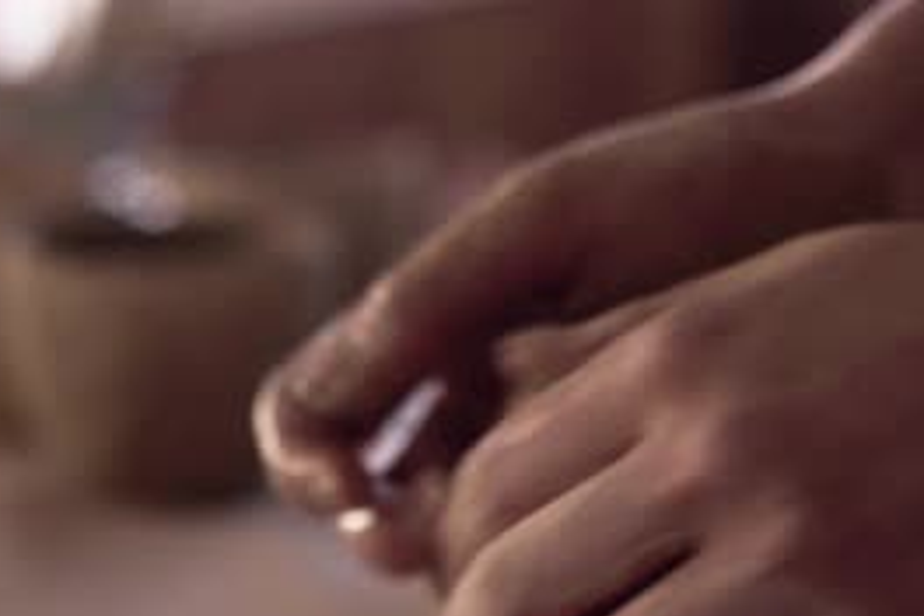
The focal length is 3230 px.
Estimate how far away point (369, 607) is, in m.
0.901
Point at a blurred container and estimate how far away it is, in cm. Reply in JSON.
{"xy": [155, 334], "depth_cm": 97.1}
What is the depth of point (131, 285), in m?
0.966
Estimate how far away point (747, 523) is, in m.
0.607
